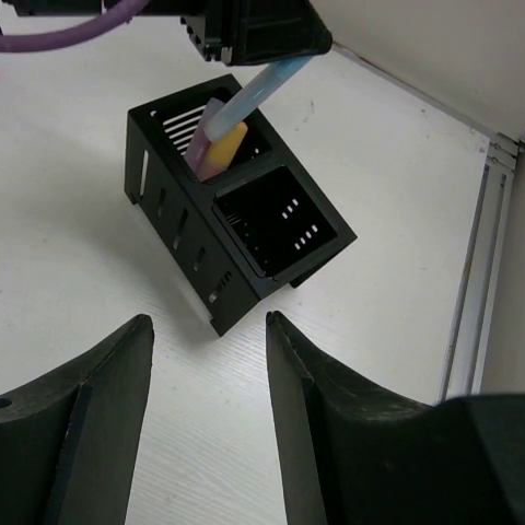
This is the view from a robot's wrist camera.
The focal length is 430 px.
viewer distance to the blue pen near (277,73): 12.3 inches.
the organizer near (249,224) along-axis offset from the fingertips: 9.6 inches.
side shift to align with the organizer near (249,224): Right by 1.3 inches.
the blue pen near (277,73) lateral displacement relative to the gripper: Right by 1.8 inches.
